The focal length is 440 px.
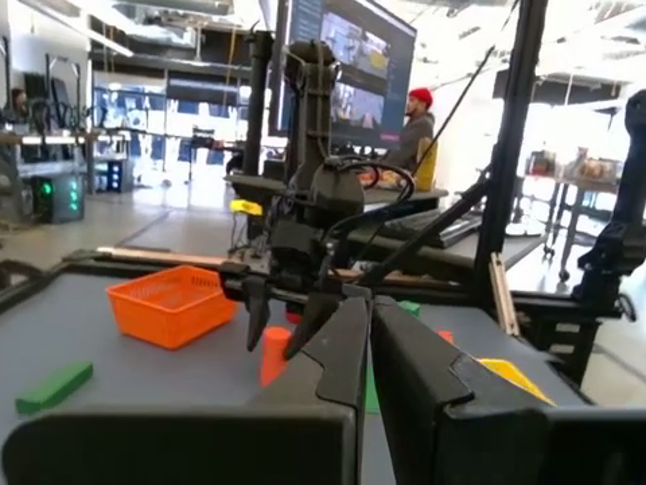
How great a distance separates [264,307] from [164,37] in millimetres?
5146

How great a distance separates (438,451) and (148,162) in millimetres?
5261

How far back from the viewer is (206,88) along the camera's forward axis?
4790mm

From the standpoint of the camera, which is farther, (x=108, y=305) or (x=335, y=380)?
(x=108, y=305)

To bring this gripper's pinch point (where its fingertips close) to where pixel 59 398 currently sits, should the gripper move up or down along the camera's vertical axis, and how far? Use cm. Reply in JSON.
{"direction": "down", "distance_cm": 12.4}

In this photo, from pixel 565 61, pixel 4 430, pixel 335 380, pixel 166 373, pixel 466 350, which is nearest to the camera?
pixel 335 380

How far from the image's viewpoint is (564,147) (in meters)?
3.876

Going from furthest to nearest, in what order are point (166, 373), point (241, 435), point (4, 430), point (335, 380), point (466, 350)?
point (466, 350) > point (166, 373) > point (4, 430) > point (335, 380) > point (241, 435)

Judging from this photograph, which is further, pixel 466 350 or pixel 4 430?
pixel 466 350

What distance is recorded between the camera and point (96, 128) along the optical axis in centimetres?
461.6

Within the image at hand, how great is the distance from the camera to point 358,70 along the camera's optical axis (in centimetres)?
132.5

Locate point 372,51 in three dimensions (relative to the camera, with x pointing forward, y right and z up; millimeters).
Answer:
(1368, 154, 597)

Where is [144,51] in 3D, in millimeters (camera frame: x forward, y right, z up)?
(4844, -1984, 2120)

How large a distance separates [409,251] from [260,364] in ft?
1.187

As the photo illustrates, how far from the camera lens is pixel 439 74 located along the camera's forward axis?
4555mm

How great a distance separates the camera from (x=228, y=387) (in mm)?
456

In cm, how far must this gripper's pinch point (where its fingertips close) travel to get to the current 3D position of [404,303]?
59.0

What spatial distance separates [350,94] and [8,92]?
4213 mm

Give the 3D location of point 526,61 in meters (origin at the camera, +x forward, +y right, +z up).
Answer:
(0.705, 0.331, 0.294)

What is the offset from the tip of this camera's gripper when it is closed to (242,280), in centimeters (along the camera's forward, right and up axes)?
(40.1, -10.4, -2.5)

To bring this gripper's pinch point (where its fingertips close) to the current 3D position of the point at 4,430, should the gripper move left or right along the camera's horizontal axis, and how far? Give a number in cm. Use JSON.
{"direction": "left", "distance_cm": 27.6}

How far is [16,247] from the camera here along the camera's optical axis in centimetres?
341.6

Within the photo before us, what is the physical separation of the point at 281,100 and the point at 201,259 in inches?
16.61

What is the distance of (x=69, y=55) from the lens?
4568 millimetres

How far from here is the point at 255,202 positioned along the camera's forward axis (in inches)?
34.01

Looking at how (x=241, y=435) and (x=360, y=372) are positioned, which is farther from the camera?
(x=360, y=372)

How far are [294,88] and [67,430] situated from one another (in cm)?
69.0
